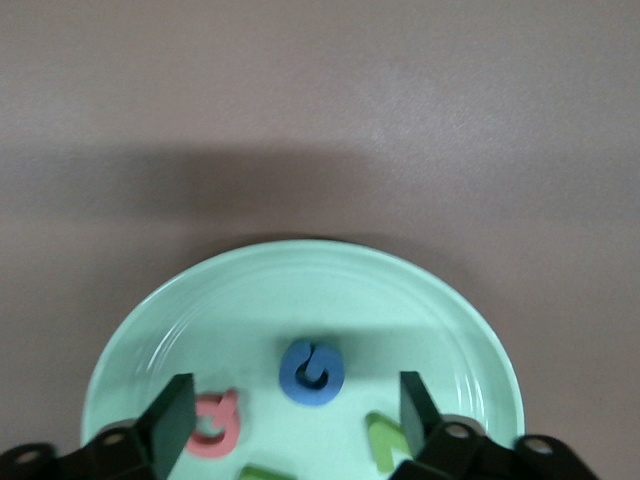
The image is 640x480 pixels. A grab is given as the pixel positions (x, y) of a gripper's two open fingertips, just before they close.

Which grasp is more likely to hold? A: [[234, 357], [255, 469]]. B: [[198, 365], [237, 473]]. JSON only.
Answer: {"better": "B", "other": "slips"}

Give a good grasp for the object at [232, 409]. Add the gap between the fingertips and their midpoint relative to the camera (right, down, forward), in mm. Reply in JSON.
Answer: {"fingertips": [[180, 414], [263, 431]], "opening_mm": 42, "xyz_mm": [-50, 90, 191]}

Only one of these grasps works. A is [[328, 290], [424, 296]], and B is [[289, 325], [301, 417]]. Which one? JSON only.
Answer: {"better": "B", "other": "misses"}

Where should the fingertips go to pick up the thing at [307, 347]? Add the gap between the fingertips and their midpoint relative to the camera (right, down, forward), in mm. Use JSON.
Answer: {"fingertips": [[257, 370], [366, 374]], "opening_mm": 53, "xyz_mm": [-5, 62, 185]}

